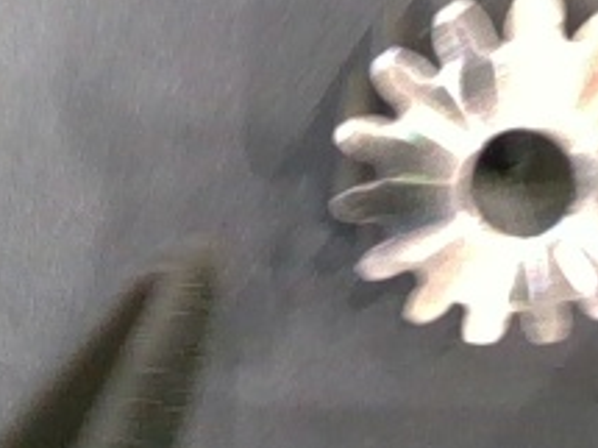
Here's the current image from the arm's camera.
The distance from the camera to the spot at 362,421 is 17 centimetres.
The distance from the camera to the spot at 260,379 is 16 centimetres.
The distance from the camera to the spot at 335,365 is 16 centimetres.
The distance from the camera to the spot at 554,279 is 13 centimetres.
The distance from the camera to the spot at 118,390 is 10 centimetres.
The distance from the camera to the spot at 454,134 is 12 centimetres.
